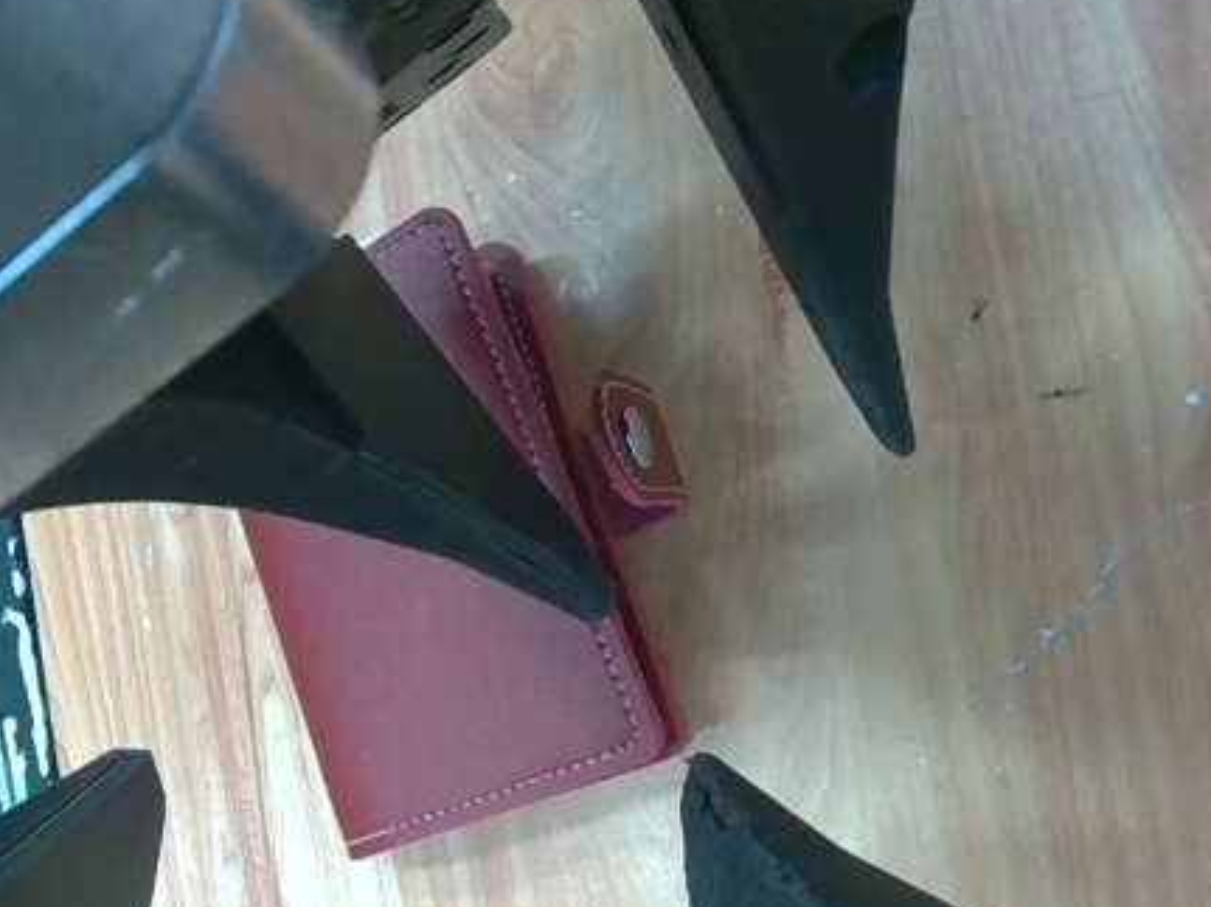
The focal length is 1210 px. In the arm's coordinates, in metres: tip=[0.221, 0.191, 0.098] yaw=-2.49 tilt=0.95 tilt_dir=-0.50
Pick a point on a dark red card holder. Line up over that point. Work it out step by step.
Dark red card holder: pixel (487, 703)
Where the gripper would land: (614, 729)
Offset right in the image ≈ -0.025 m
Offset up in the image ≈ 0.003 m
Image right, in the arm's axes = (cos(yaw), sin(yaw)) = (cos(-2.49), sin(-2.49)) = (-0.795, -0.606)
Image up, in the arm's axes = (-sin(yaw), cos(yaw)) = (0.606, -0.795)
Move = offset right * image right + offset up * image up = -0.025 * (-0.795, -0.606) + 0.003 * (0.606, -0.795) = (0.022, 0.013) m
Goal = tip + move = (0.221, 0.191) + (0.022, 0.013) = (0.243, 0.204) m
Length of the move = sqrt(0.022^2 + 0.013^2) = 0.026 m
Lined up before moving (within 0.02 m)? 0.026 >= 0.02, so no
